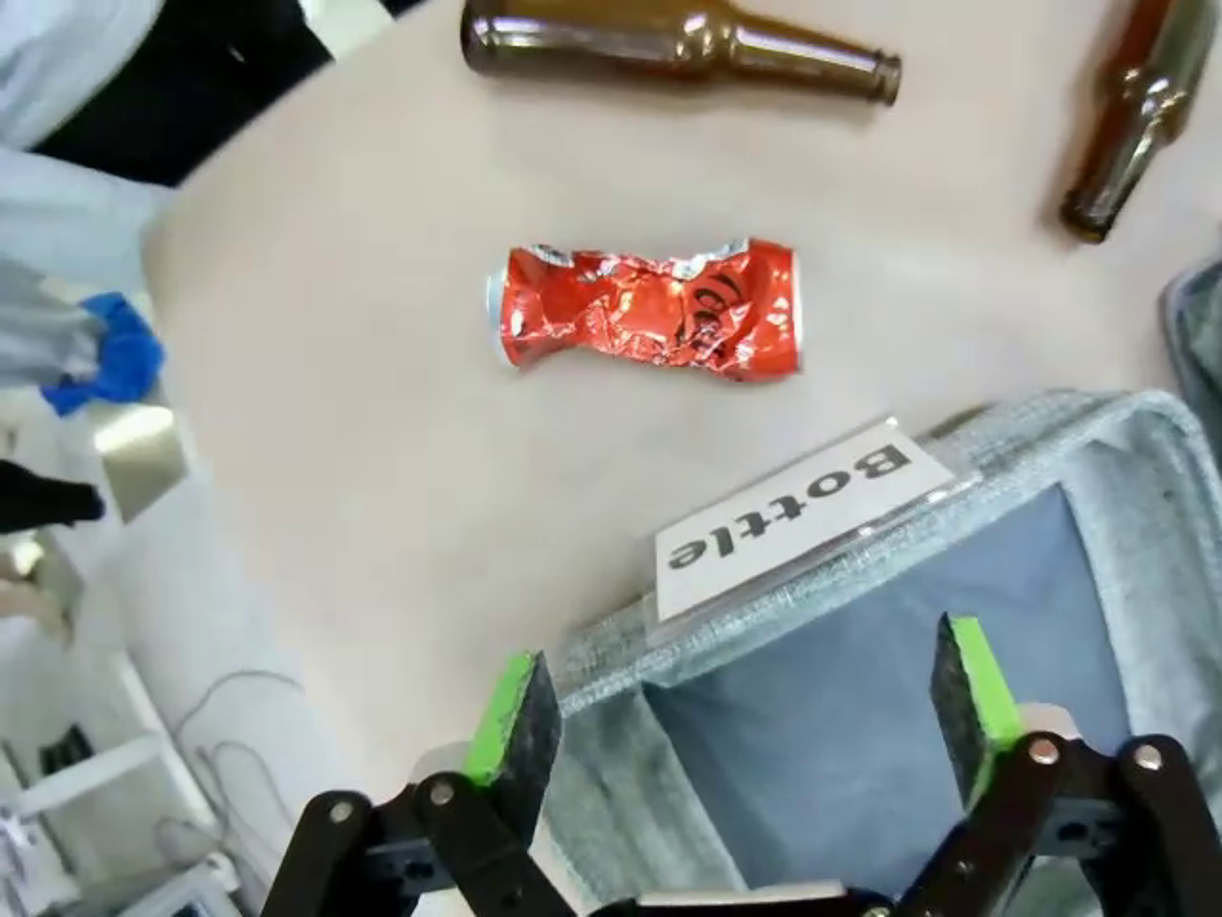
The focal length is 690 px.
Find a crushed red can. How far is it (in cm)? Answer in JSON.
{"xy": [718, 314], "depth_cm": 25.5}
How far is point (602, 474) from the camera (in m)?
0.301
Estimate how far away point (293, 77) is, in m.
0.446
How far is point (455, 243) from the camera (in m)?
0.310
